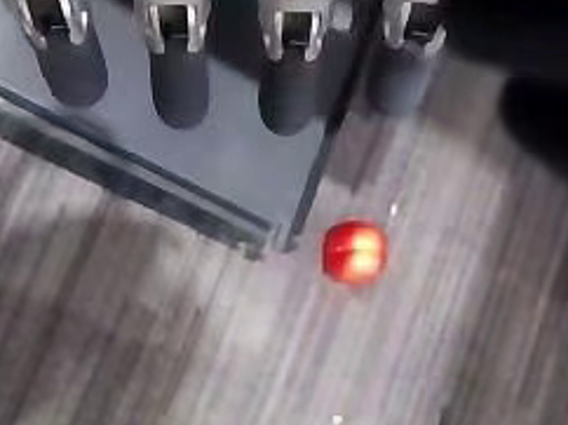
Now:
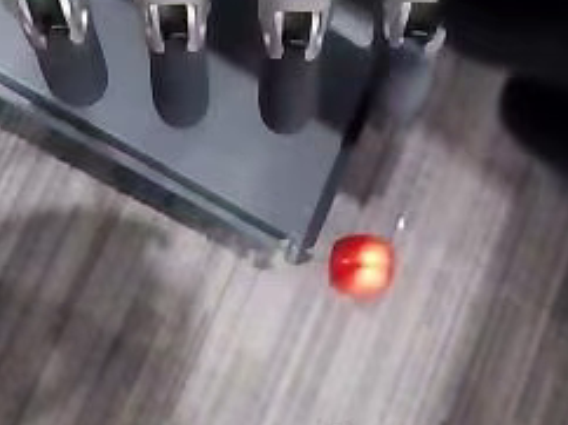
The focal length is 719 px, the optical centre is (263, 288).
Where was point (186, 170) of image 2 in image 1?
[175, 165]
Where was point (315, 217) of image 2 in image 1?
[302, 202]
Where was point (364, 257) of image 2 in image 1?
[357, 243]
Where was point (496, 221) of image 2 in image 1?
[490, 205]
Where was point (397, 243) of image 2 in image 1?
[391, 229]
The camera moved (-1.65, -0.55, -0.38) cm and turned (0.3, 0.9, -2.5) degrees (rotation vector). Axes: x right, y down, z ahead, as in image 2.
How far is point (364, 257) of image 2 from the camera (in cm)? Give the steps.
Same point in image 1: (357, 243)
Lens distortion: small
Corrected for the turn = (357, 243) rotated by (-0.3, -0.9, 2.5) degrees = (347, 251)
Parallax in x = 347 - 364 = -17 px
Pixels from centre = 347 - 263 = 84 px
Depth = (focal length × move right - pixels from centre × move ahead) / parallax = (719 × (-1.65) - 84 × (-0.38)) / (-17) = (-1186.35 - (-31.92)) / (-17) = -1154.43 / (-17) = 67.9 cm
